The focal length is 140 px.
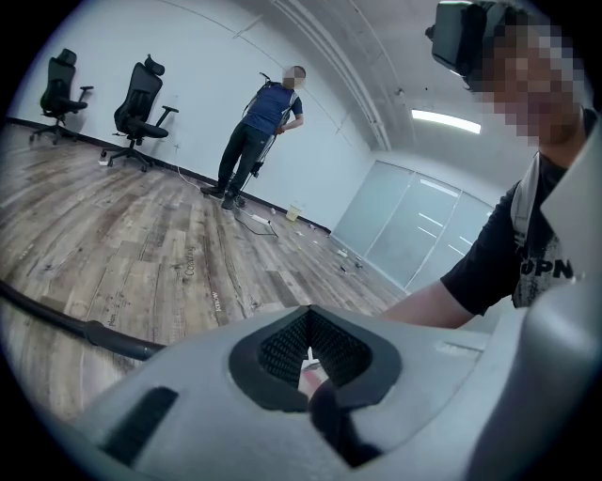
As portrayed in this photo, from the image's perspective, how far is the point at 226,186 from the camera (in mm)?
1499

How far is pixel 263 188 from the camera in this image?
7.725ft

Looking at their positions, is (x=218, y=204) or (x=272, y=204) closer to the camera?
(x=218, y=204)

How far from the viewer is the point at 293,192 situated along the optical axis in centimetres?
275.0

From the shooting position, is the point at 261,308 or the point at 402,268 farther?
the point at 402,268

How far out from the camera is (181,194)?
39.33 inches

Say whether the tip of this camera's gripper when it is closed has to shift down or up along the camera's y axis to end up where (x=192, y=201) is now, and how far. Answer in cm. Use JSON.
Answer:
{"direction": "up", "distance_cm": 37.8}

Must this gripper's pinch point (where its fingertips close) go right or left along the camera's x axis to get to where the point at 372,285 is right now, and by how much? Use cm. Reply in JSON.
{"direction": "right", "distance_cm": 86.8}

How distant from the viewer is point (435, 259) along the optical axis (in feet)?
7.069

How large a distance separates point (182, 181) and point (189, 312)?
1.659 meters

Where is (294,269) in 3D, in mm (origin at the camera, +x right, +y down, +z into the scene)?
(-77, 218, 1009)

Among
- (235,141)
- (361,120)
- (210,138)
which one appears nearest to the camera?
(235,141)

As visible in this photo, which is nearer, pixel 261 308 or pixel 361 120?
pixel 261 308

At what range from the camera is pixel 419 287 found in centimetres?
226.0

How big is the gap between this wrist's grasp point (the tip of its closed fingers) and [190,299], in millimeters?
506

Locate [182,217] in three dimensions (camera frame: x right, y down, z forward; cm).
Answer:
(-79.6, -13.9, 74.5)

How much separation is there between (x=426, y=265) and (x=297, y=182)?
117.93 inches

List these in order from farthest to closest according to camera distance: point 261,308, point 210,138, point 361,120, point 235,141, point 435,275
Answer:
point 361,120
point 435,275
point 210,138
point 235,141
point 261,308

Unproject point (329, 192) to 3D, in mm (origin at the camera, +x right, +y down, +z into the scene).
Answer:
(573, -1121, 3283)

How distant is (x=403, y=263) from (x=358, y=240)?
1.106 metres

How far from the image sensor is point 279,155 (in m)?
2.186

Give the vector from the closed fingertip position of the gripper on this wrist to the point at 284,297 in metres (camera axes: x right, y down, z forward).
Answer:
(-0.113, 0.238, 0.566)

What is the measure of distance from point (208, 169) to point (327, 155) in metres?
2.238

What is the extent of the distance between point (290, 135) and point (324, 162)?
0.972 metres

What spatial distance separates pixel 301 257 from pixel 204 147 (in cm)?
194.6

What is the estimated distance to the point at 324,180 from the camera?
3032mm

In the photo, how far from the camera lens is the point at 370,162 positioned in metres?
3.384
